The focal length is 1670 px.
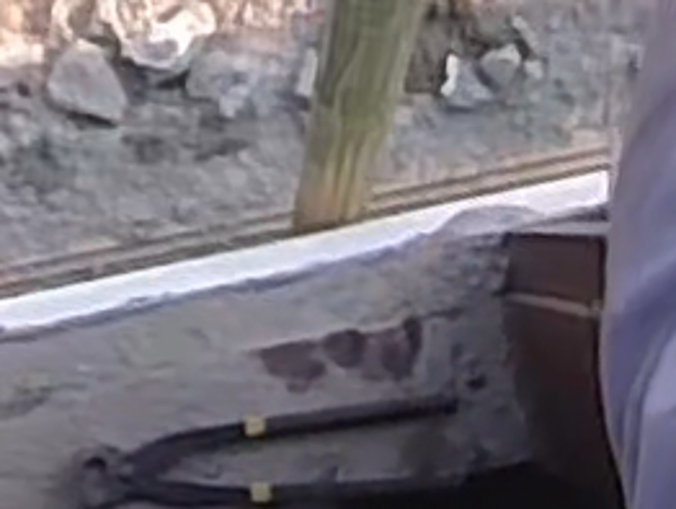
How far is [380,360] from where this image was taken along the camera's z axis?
0.946 metres

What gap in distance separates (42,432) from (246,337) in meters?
0.126

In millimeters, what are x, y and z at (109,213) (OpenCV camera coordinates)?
(-287, -52, 2098)

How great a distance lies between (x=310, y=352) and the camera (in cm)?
94.5

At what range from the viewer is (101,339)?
933 millimetres

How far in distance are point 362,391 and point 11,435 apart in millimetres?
198

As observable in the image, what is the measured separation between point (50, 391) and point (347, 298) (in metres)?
0.176

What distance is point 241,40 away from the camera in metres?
2.148

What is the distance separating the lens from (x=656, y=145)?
0.411m

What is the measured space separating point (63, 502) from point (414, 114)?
1.290 m

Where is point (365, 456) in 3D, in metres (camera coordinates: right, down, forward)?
(0.015, 0.113, 0.935)

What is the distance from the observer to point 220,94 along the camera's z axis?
6.927 ft

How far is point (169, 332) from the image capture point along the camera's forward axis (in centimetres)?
93.6

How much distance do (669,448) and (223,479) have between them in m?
0.583

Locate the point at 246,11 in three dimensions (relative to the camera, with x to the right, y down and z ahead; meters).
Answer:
(-0.118, -0.311, 2.165)

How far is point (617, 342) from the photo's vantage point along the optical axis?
0.401m

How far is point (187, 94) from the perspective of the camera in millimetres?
2091
